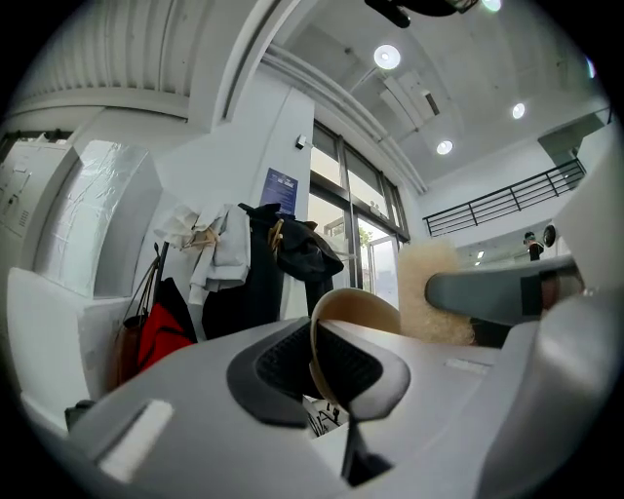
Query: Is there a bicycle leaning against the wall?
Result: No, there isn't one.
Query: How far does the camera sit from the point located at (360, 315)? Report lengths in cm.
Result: 14
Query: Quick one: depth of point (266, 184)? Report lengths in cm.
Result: 116
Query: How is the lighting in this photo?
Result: Bright, from ceiling lights and windows
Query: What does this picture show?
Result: A wide-angle view from a robot's gripper with dark jaws around a curved beige object, in a white room with clothes and bags hanging by a wall near tall windows.
